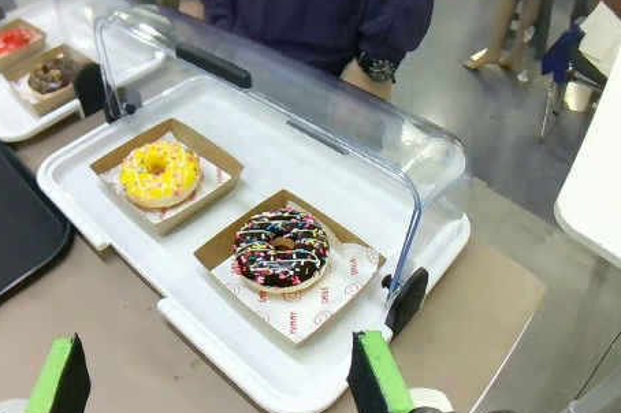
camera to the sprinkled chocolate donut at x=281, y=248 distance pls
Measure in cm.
46.9
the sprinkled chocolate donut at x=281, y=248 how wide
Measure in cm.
9.1
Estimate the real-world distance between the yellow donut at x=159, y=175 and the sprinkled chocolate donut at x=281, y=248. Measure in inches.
7.0
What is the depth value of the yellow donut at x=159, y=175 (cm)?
56.0
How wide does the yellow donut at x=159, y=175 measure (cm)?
9.7
